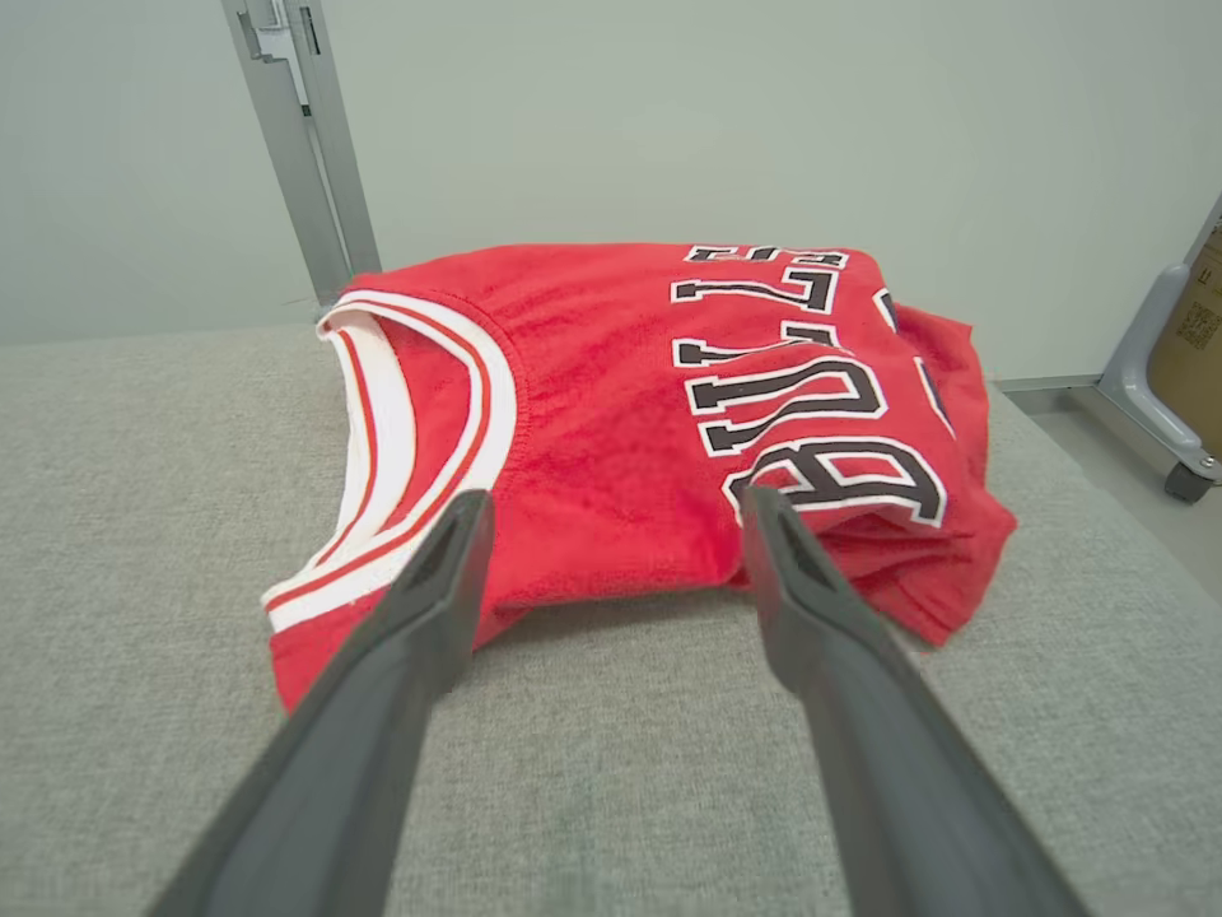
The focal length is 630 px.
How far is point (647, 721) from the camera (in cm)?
17.3
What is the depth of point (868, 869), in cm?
6.1
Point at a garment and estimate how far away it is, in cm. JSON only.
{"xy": [602, 380], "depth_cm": 21.4}
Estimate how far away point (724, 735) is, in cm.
17.1
